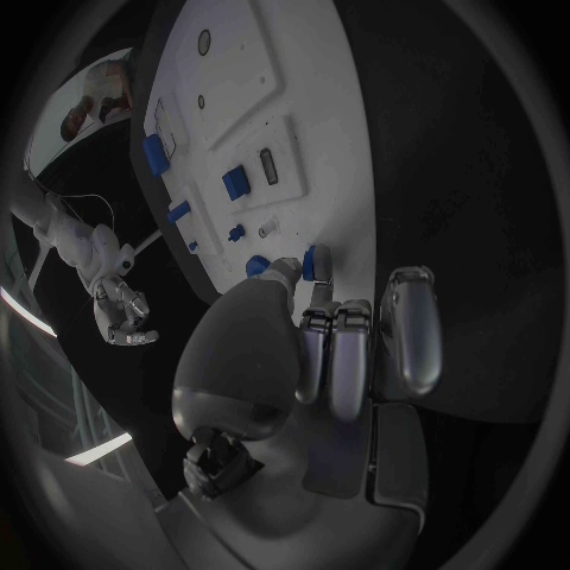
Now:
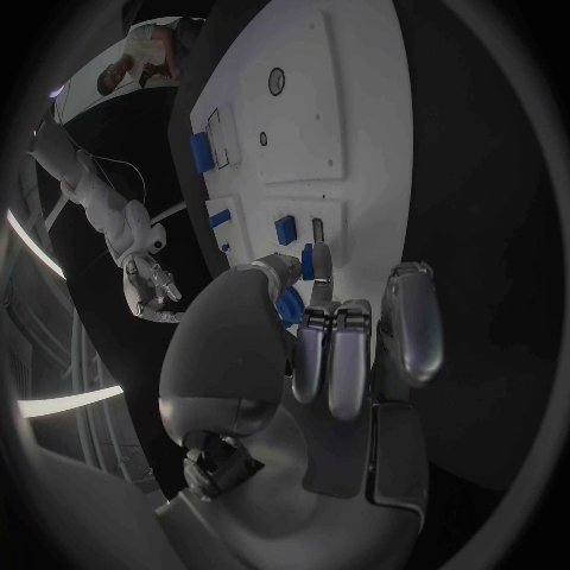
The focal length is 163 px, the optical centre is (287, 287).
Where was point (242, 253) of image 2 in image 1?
[209, 244]
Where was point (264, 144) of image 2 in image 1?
[202, 106]
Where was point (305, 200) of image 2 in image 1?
[248, 137]
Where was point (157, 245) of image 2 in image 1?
[125, 265]
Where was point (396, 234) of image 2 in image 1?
[353, 120]
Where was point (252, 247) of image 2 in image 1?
[216, 232]
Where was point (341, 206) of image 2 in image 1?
[283, 118]
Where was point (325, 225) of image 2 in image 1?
[274, 150]
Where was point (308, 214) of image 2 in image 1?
[254, 151]
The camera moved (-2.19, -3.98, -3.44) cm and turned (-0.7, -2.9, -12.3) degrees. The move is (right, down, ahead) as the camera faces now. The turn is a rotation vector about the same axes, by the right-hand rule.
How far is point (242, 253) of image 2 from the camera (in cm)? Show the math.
Match in image 1: (209, 244)
Lens distortion: too large to triangulate
Depth by eye ≈ 30.2 cm
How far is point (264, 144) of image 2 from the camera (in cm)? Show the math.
Match in image 1: (202, 106)
Lens distortion: too large to triangulate
Depth by eye ≈ 14.9 cm
